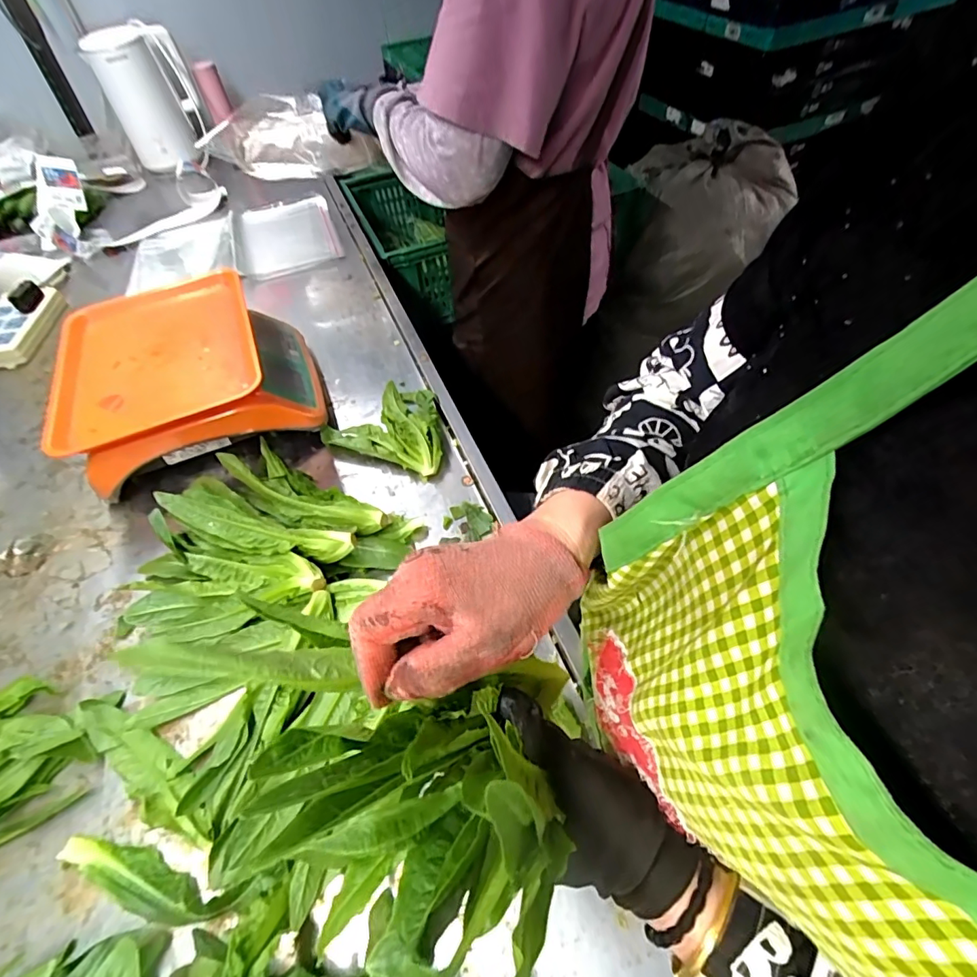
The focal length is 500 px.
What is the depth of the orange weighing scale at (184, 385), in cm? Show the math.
Opposite edges: (41, 448), (312, 354)
Actual span ≈ 38.3 cm
Span in the image = √((312 - 41)² + (448 - 354)²) = 287 px
Depth = focal length × actual span / span in the image = 500 × 38.3 / 287 = 66.7 cm
